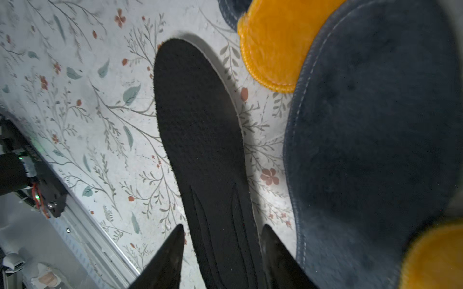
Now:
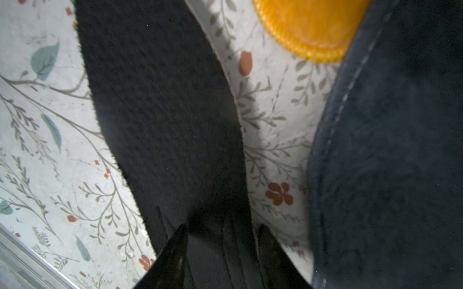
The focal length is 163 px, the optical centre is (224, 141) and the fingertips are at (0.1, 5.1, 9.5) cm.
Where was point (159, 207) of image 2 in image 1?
[191, 186]
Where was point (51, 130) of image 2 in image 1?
[127, 136]
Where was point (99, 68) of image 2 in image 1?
[163, 98]
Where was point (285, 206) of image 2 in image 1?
[274, 185]
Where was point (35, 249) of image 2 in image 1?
[101, 224]
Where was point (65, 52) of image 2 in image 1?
[143, 90]
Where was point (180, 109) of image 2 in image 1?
[206, 121]
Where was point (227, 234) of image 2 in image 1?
[235, 206]
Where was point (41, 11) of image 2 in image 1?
[133, 69]
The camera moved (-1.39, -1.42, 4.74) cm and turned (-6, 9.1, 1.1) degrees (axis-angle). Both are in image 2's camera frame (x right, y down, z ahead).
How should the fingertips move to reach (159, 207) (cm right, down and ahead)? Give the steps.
Match in image 1: (191, 186)
Lens distortion: small
With the camera's turn undone = (191, 186) rotated by (6, -9.1, -1.1) degrees = (165, 171)
Disparity in y = 171 - 207 = -36 px
Pixels from centre = 171 - 141 = 30 px
Depth = (focal length * move down - pixels from centre * move ahead) / disparity = (163 * (-1.42) - 30 * 4.74) / (-36) = (-231.46 - 142.2) / (-36) = -373.66 / (-36) = 10.4 cm
Right of the camera: about -4.1 cm
Down from the camera: about 4.0 cm
Offset = (right, down, depth) - fingertips = (-4.1, 4.0, 10.4) - (0.1, 5.1, 9.5) = (-4.2, -1.1, 0.9) cm
Between the fingers? maybe
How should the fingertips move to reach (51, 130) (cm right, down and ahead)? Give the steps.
Match in image 1: (127, 136)
Lens distortion: small
With the camera's turn undone = (127, 136) rotated by (6, -9.1, -1.1) degrees = (87, 120)
Disparity in x = 87 - 51 = 36 px
Pixels from centre = 87 - 224 = -137 px
Depth = (focal length * move right - pixels from centre * move ahead) / disparity = (163 * (-1.39) - (-137) * 4.74) / 36 = (-226.57 - (-649.38)) / 36 = 422.81 / 36 = 11.7 cm
Right of the camera = (x - centre x) * depth / focal length = (51 - 224) * 11.7 / 163 = -12.4 cm
Down from the camera = (y - centre y) * depth / focal length = (130 - 141) * 11.7 / 163 = -0.8 cm
Offset = (right, down, depth) - fingertips = (-12.4, -0.8, 11.7) - (0.1, 5.1, 9.5) = (-12.5, -5.9, 2.2) cm
Between the fingers? no
